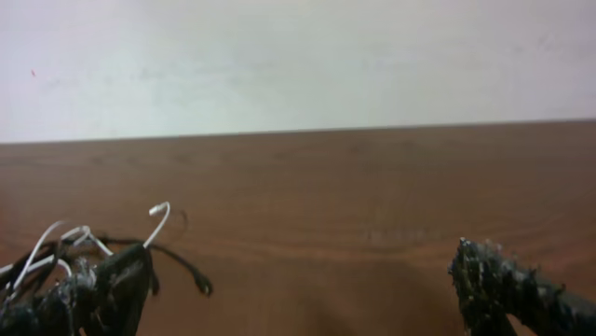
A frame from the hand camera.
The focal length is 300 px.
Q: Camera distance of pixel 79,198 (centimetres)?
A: Approximately 50.0 centimetres.
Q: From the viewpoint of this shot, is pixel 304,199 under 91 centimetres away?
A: yes
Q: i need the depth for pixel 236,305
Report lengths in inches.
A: 11.5 inches from the camera.
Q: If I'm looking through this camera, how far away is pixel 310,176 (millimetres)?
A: It's about 469 millimetres away.
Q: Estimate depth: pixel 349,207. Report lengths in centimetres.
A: Depth: 39.6 centimetres.
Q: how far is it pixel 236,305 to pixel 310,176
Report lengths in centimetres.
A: Close to 22.8 centimetres.
